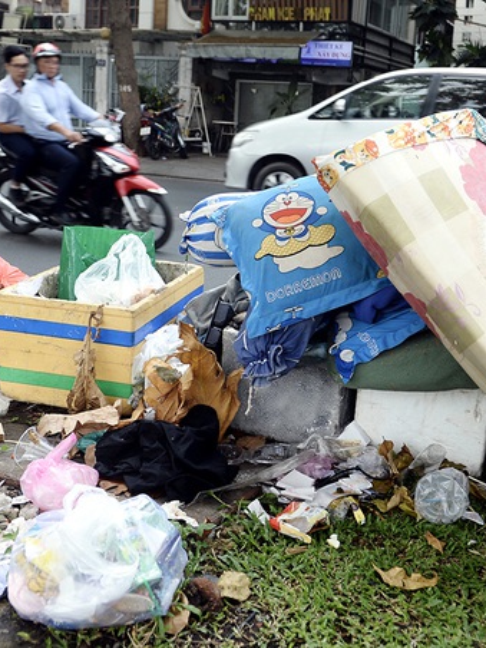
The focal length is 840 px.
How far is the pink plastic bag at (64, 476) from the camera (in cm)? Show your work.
Edges: (31, 503), (89, 466)
Real size ≈ 24.5 cm
Apparent size = √((89 − 31)² + (503 − 466)²) = 69 px
Distance = focal length × real size / apparent size = 840 × 24.5 / 69 = 298.3 cm
